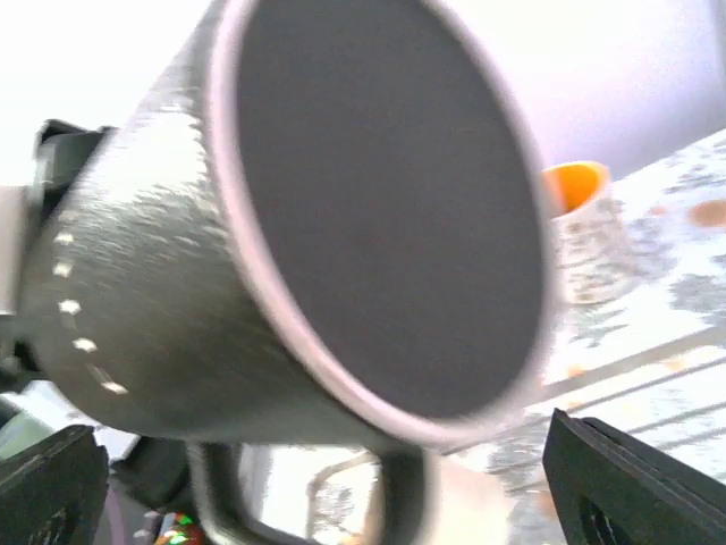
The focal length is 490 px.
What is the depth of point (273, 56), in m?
0.06
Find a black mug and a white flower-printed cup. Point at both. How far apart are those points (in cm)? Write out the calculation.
Black mug: pixel (292, 290), depth ≈ 5.6 cm
White flower-printed cup: pixel (594, 256), depth ≈ 44.8 cm
Gap in the image plane ≈ 25.4 cm
Depth gap = 44.8 − 5.6 = 39.2 cm
Distance = √(gap in the image plane² + depth gap²) = √(25.4² + 39.2²) = 46.7 cm
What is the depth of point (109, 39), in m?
0.57
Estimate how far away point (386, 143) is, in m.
0.07
